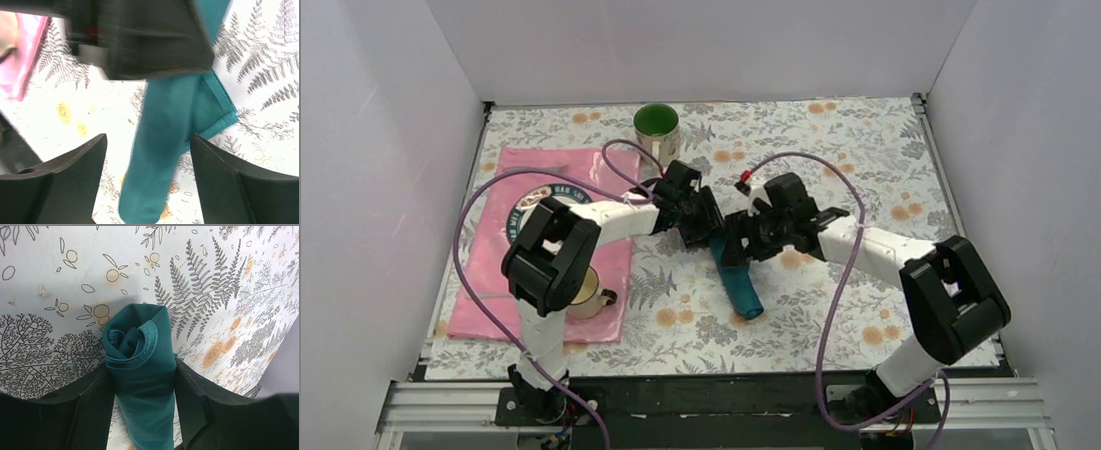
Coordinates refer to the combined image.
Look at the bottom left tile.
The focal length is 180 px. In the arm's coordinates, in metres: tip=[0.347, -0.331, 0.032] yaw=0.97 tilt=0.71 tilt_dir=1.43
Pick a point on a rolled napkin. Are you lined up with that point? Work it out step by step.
Rolled napkin: pixel (140, 366)
Where the gripper would land if it went straight down: (144, 361)
Offset right in the image ≈ -0.018 m
Offset up in the image ≈ 0.019 m (measured in the arm's xy plane; from this camera angle, the point appears below the landing spot)
Image right, in the arm's axes = (cos(yaw), sin(yaw)) = (cos(0.97), sin(0.97)) = (0.565, 0.825)
Image up, in the arm's axes = (-sin(yaw), cos(yaw)) = (-0.825, 0.565)
Move = offset right · image right + offset up · image up = -0.018 · (0.565, 0.825) + 0.019 · (-0.825, 0.565) = (-0.026, -0.004) m
New position = tip + move = (0.347, -0.331) + (-0.026, -0.004) = (0.321, -0.335) m
Length of the move = √((-0.026)² + (-0.004)²) = 0.026 m
Lined up (within 0.02 m)? 0.026 ≥ 0.02, so no
